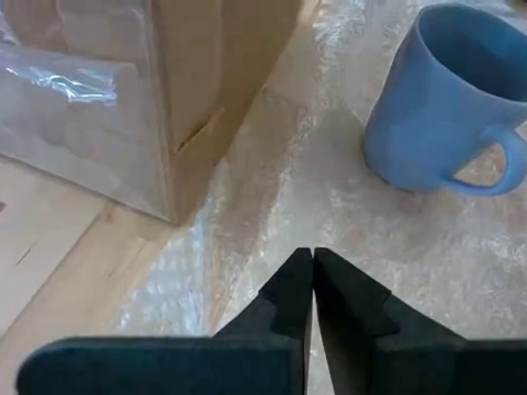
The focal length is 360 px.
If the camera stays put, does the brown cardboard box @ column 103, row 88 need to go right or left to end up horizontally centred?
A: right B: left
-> A
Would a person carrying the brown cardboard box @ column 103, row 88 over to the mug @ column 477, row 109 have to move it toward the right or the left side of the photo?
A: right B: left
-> A
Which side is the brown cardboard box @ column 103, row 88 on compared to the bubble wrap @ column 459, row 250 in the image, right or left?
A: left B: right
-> A
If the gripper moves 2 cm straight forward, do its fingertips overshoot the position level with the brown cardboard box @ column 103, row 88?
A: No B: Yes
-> A
